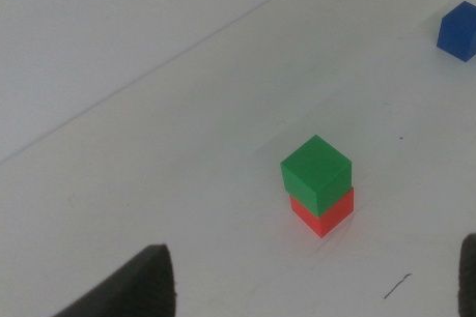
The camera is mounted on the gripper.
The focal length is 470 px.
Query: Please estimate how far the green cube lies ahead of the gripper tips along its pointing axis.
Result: 32.1 cm
